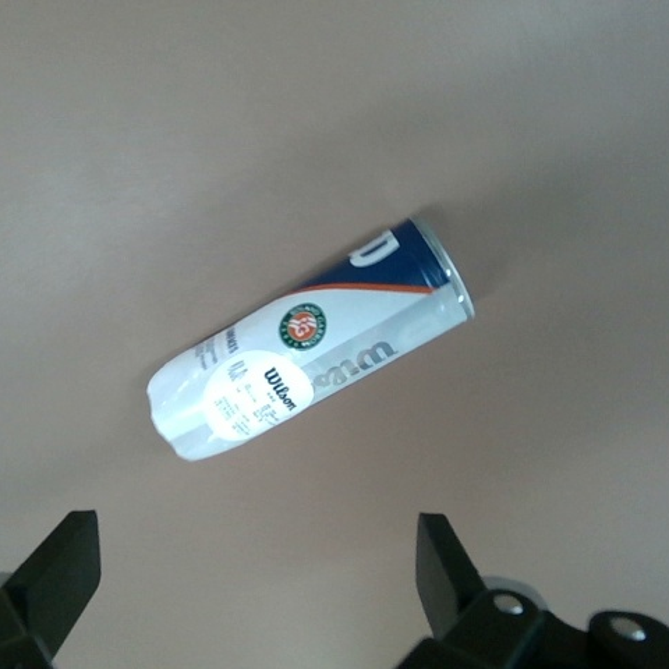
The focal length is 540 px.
The real-world width of the can is close to 68 millimeters.
